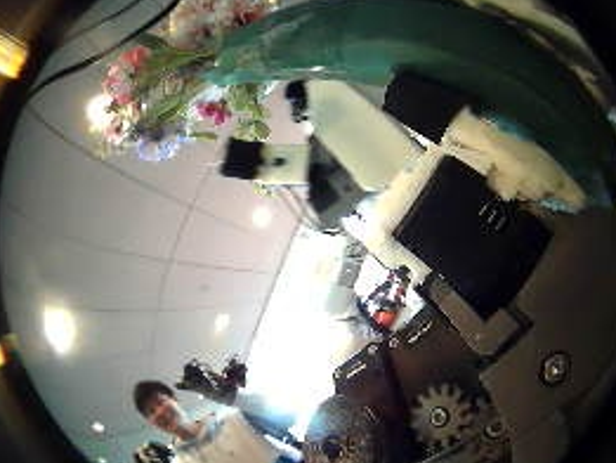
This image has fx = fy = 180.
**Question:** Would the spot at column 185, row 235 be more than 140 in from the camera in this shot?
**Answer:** No

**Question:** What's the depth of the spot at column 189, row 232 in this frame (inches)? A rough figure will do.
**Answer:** 63 in

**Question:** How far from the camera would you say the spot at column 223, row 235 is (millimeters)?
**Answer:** 1980 mm

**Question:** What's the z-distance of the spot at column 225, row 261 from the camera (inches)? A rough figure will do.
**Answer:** 83 in

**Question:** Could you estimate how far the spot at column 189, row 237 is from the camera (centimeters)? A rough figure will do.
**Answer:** 162 cm

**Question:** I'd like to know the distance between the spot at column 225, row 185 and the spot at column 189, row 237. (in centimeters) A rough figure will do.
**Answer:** 65 cm

